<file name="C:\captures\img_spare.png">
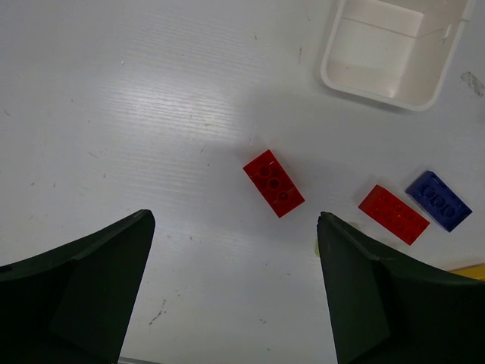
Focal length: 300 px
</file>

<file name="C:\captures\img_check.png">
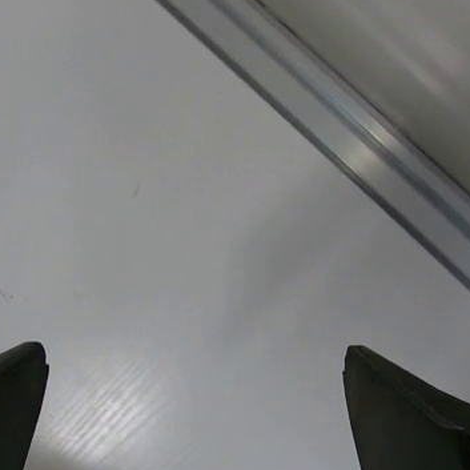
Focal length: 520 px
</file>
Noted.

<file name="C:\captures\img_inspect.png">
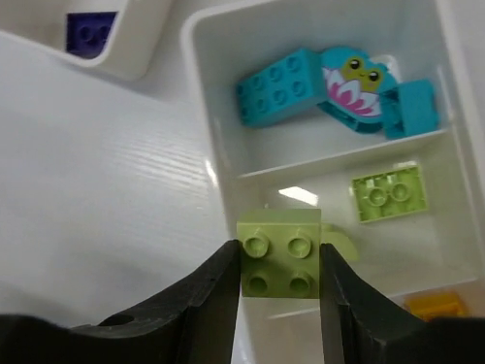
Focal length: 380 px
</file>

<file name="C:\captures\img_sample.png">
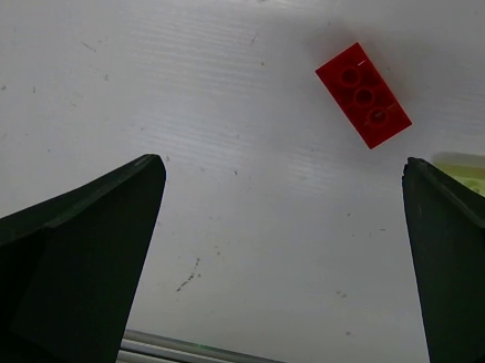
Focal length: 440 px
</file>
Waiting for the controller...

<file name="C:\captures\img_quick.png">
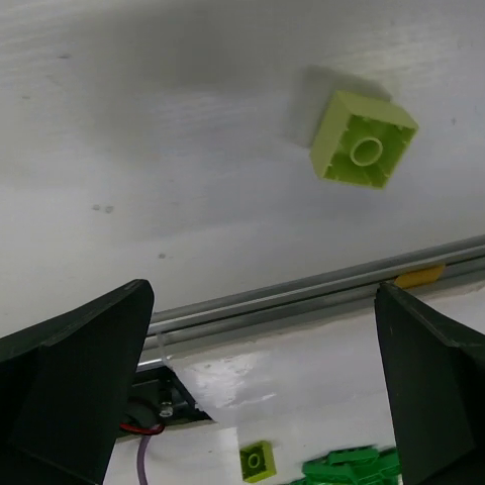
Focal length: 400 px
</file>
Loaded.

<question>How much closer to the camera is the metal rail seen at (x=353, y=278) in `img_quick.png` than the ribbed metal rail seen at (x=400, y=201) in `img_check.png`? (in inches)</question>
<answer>5 inches</answer>
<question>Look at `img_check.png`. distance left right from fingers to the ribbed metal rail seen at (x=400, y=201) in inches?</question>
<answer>right by 5 inches</answer>
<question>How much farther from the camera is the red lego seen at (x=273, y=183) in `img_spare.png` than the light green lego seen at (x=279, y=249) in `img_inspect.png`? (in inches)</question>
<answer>6 inches</answer>
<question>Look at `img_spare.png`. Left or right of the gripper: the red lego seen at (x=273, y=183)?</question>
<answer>right</answer>
